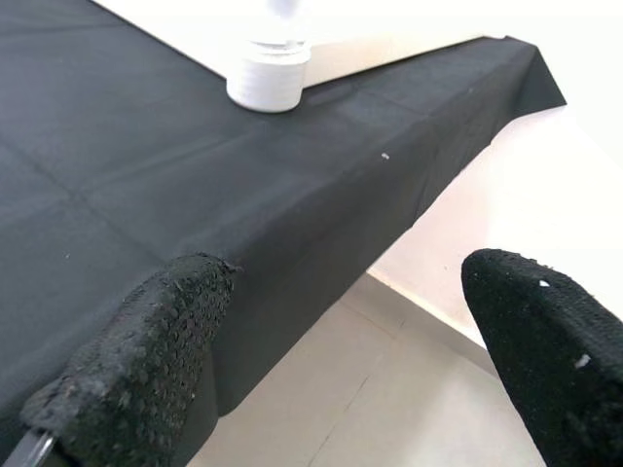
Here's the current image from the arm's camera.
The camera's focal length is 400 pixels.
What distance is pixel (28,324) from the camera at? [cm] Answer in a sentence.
The camera is 13.1cm from pixel (28,324).
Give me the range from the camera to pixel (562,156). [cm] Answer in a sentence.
The camera is 65.9cm from pixel (562,156).
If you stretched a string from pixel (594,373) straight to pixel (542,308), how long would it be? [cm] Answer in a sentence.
It comes to 1.4cm.
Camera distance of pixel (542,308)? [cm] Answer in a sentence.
I'd estimate 7.2cm.
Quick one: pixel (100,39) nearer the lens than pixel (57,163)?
no
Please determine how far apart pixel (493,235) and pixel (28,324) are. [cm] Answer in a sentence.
It comes to 79.2cm.
